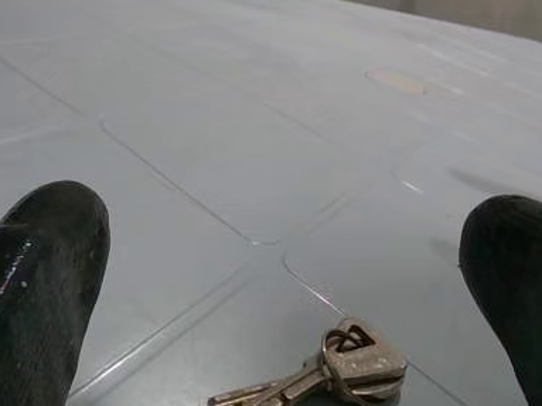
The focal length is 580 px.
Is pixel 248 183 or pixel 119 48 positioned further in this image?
pixel 119 48

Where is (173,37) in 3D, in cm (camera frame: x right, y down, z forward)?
(-7.2, -12.3, 41.8)

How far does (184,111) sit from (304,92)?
103 mm

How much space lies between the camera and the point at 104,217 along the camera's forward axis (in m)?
0.101

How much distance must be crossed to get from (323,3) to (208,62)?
0.355m

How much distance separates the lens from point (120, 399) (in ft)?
0.439

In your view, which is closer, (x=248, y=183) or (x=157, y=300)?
(x=157, y=300)

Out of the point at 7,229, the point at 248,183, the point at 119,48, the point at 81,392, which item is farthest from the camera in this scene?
the point at 119,48

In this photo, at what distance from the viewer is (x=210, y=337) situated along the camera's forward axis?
0.519 feet

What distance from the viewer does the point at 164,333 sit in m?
0.155

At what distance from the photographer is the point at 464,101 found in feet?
1.461

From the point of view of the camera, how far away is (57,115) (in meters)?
0.255

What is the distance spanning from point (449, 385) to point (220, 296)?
0.069 m

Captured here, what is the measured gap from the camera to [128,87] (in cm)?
30.6

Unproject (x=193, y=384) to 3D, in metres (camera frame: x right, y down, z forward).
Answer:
(-0.019, 0.044, 0.143)

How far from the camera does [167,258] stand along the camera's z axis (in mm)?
183

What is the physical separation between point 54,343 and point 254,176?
0.175m

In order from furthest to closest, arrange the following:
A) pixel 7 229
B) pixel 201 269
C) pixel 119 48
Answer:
1. pixel 119 48
2. pixel 201 269
3. pixel 7 229

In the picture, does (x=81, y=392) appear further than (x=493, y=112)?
No

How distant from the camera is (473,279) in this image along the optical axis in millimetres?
102

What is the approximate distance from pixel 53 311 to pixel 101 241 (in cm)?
2.5

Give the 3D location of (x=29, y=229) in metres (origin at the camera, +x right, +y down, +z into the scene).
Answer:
(-0.032, 0.004, 0.076)

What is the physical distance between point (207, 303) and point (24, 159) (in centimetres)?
9.9
